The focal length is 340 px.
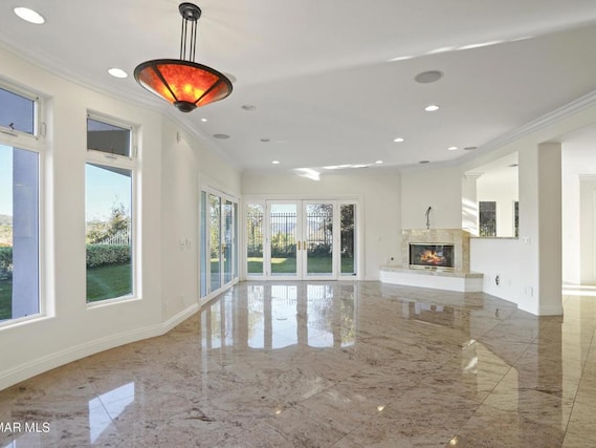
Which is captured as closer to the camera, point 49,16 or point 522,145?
point 49,16

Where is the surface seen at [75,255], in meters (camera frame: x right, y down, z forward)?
(-2.23, 0.32, 3.53)

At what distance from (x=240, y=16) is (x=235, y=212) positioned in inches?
241

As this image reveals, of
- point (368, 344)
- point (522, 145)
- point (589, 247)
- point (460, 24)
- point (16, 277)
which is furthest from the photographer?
point (589, 247)

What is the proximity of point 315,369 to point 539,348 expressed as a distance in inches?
98.2

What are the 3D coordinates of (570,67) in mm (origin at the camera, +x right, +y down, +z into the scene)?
(2633, -1508, 3219)

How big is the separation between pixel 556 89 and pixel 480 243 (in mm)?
3921

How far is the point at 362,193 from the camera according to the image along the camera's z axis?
867 centimetres

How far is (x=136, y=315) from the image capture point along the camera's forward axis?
409cm

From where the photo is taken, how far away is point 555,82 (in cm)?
354

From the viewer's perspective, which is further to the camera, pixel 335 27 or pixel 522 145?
pixel 522 145

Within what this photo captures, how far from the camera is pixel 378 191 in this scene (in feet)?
28.4

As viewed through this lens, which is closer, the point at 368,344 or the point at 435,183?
the point at 368,344

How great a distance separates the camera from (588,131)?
14.4 ft

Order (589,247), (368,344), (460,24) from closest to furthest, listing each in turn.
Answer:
(460,24), (368,344), (589,247)

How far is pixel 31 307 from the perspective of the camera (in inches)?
127

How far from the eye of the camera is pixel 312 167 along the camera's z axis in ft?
26.8

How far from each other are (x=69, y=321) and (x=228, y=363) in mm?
1624

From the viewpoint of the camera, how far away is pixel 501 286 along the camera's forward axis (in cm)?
631

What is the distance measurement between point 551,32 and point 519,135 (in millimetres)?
3069

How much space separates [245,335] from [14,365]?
217 cm

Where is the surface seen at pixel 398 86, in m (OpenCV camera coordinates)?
(1.09, -1.48, 3.66)

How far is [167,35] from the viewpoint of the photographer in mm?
2768
